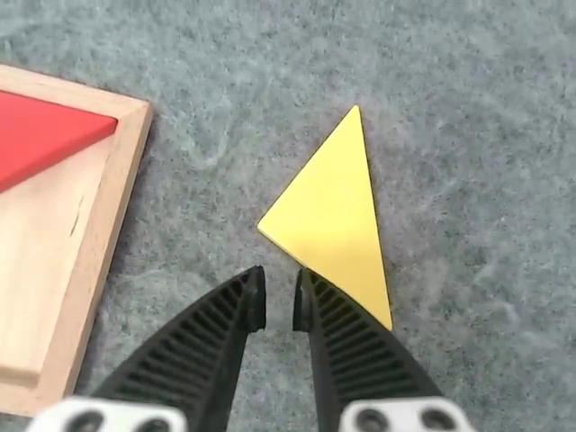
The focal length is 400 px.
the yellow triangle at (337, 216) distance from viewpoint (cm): 16.9
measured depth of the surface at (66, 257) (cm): 15.5
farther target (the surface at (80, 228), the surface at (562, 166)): surface at (562, 166)
